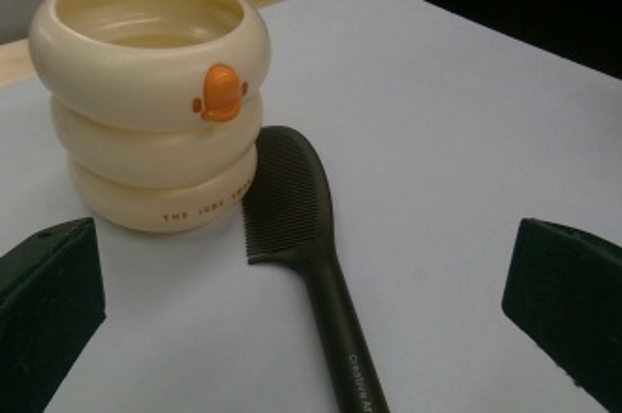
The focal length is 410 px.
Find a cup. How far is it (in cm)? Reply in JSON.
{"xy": [153, 107], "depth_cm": 15.3}
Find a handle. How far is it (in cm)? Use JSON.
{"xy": [344, 353], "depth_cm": 16.6}
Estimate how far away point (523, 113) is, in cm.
32.4
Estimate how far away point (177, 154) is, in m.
0.174
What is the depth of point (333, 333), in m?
0.173
